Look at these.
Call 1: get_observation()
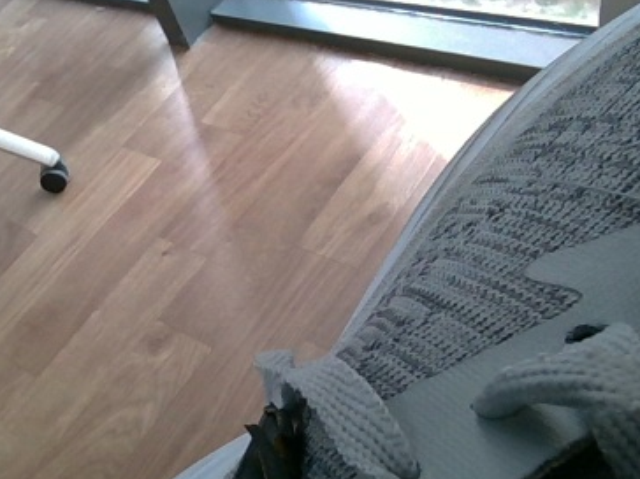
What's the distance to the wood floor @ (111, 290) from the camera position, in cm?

104.0 cm from the camera.

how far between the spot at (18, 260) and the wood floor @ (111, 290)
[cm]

About 22.3 cm.

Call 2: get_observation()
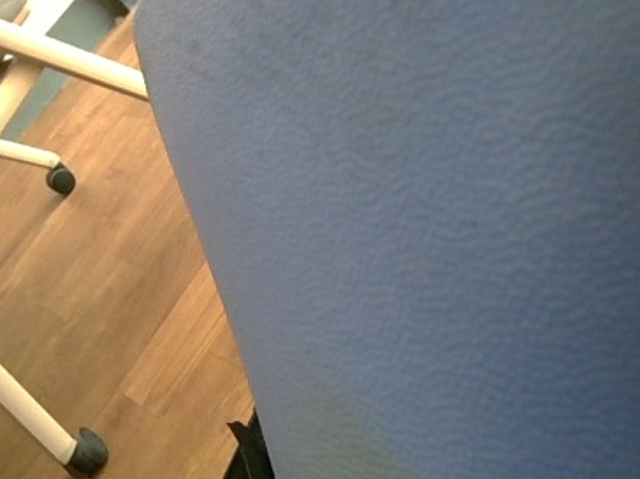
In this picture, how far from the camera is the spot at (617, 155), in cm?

About 7.1 cm from the camera.

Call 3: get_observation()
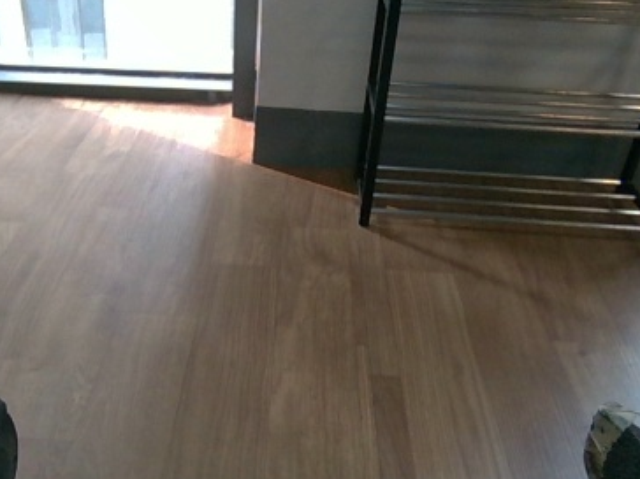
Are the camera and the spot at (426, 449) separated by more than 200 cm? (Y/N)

N

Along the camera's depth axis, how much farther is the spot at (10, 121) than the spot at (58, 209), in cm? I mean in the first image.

23.5 cm behind.

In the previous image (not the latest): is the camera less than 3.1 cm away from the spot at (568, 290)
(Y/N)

N

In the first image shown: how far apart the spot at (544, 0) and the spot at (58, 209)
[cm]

Estimated: 87.2 cm.

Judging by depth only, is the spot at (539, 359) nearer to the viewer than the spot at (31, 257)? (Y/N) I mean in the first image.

Y

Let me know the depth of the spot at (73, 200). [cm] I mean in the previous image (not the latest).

Its depth is about 132.2 cm.

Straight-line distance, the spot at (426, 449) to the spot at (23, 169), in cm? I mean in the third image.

I get 95.3 cm.

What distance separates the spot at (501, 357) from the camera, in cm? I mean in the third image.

Looks like 92.7 cm.

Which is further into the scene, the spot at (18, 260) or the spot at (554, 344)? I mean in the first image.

That would be the spot at (18, 260).

